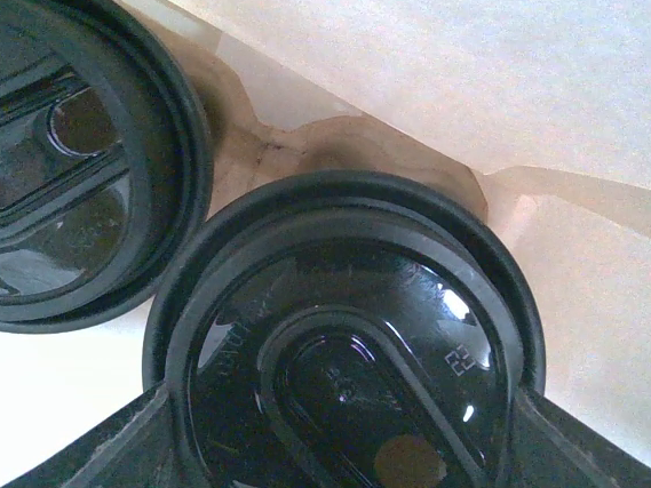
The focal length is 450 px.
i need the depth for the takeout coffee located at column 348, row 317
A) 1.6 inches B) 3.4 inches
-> B) 3.4 inches
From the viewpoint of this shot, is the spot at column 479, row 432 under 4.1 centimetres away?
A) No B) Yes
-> A) No
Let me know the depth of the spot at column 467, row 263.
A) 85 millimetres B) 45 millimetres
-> A) 85 millimetres
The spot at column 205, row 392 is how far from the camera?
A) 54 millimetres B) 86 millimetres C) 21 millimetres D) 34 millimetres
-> B) 86 millimetres
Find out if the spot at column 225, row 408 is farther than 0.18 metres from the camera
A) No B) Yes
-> A) No
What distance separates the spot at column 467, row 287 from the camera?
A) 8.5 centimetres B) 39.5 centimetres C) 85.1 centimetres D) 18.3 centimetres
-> A) 8.5 centimetres
